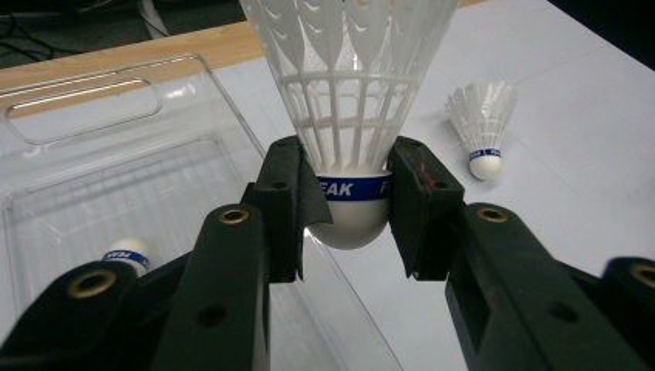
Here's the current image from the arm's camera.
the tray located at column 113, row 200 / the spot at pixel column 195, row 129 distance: 8.7 cm
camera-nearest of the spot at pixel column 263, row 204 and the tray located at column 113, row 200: the spot at pixel column 263, row 204
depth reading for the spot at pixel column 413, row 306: 22.6 cm
